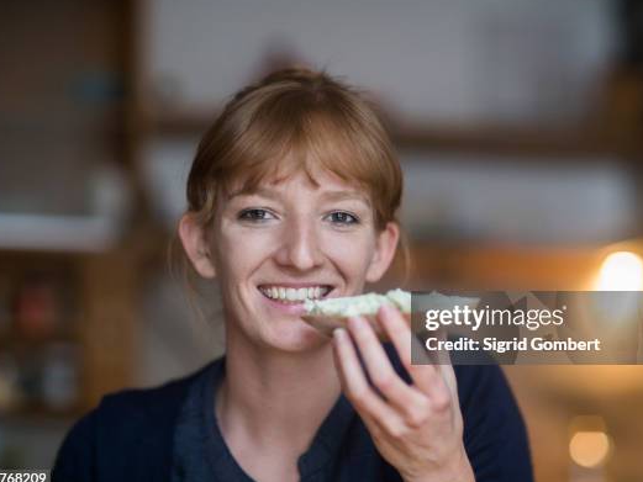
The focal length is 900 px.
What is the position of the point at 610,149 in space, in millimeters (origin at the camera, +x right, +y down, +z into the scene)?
(952, -301, 2954)

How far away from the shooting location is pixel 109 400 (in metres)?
1.17

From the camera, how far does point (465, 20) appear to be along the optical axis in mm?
3041

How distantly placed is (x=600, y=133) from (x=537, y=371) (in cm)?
81

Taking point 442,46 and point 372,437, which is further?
point 442,46

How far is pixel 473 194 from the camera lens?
3.02 m

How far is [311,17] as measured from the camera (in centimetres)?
296

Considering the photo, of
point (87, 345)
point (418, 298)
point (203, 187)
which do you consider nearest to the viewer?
point (418, 298)

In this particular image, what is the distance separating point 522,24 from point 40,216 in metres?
1.71

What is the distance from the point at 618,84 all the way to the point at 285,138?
2.28 metres

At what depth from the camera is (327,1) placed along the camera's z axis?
2974 millimetres

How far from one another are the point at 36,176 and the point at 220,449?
79.0 inches

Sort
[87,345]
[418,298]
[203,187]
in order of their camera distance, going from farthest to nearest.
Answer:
[87,345]
[203,187]
[418,298]

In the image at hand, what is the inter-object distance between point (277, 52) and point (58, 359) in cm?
114

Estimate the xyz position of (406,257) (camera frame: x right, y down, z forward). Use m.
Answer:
(0.11, 0.02, 1.16)

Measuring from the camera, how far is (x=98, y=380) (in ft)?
8.74

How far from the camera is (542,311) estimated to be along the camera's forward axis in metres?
0.82

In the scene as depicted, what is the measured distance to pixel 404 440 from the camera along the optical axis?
809 mm

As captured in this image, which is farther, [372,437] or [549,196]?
[549,196]

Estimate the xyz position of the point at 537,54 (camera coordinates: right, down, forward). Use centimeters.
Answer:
(74, -64, 306)

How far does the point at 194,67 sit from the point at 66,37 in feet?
1.39

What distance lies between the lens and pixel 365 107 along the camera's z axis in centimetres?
102

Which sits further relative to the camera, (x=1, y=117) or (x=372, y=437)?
(x=1, y=117)
